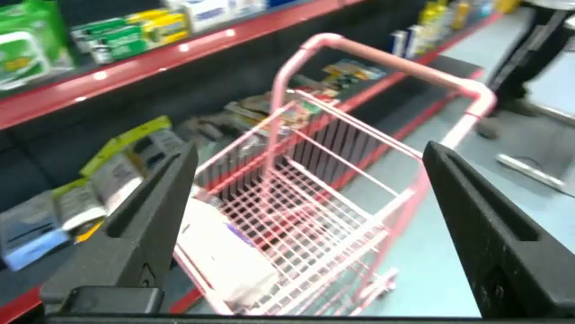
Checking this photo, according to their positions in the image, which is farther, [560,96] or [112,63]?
[560,96]

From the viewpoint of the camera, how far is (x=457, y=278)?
1152 millimetres

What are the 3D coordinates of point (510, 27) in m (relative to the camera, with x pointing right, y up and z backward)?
(2.053, 1.219, -2.686)

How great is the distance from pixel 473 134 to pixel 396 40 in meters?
0.83

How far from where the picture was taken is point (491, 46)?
2453 millimetres

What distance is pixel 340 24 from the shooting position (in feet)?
4.37

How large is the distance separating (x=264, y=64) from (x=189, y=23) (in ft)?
1.77

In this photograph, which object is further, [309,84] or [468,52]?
[468,52]

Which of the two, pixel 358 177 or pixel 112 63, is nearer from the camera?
pixel 112 63

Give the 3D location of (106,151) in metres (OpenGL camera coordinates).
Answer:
(-0.539, 0.028, -0.884)

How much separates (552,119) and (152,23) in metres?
2.28

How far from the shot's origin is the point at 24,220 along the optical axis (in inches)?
30.40

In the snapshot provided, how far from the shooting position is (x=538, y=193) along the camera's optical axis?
141.9 cm

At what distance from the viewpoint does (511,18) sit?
9.247 feet

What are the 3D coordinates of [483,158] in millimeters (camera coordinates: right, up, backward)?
(1041, 11, -1548)

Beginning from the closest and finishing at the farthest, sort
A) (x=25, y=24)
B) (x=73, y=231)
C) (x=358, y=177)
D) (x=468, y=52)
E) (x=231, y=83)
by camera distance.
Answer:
(x=25, y=24)
(x=73, y=231)
(x=231, y=83)
(x=358, y=177)
(x=468, y=52)

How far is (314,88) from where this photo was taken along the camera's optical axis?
46.97 inches

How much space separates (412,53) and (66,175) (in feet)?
4.67

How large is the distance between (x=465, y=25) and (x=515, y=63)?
1.157 feet

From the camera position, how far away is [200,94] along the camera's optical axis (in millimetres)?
1034

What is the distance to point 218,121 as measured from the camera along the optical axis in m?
1.03

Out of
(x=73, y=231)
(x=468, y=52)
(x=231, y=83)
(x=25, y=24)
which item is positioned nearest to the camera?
(x=25, y=24)

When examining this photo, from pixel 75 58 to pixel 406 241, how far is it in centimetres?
126.0
